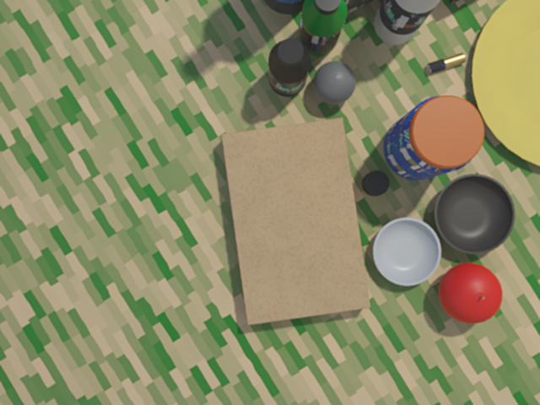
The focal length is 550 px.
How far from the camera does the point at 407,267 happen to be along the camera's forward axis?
2.468 ft

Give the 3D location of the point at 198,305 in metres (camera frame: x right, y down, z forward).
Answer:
(-0.097, 0.139, 0.755)

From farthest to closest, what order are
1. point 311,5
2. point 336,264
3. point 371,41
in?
point 371,41, point 336,264, point 311,5

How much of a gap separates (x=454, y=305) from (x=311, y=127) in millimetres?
289

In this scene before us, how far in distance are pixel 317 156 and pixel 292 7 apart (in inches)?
8.07

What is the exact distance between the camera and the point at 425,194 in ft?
2.493

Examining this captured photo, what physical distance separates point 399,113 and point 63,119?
0.462m

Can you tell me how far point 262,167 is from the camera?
0.725 metres

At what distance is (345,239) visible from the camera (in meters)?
0.721

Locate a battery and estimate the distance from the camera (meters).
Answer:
(445, 62), 0.752 meters

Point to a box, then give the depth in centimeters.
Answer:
(295, 221), 72.2 centimeters

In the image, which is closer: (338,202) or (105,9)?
(338,202)

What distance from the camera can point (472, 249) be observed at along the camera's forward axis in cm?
73.7

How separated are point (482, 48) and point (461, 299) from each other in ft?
1.111

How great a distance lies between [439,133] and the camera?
2.028 feet

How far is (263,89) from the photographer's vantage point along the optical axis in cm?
76.5

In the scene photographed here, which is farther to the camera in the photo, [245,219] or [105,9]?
[105,9]

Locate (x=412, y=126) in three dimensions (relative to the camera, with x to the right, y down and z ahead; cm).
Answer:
(15.9, -8.4, 62.0)

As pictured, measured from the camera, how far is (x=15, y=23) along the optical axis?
30.27 inches
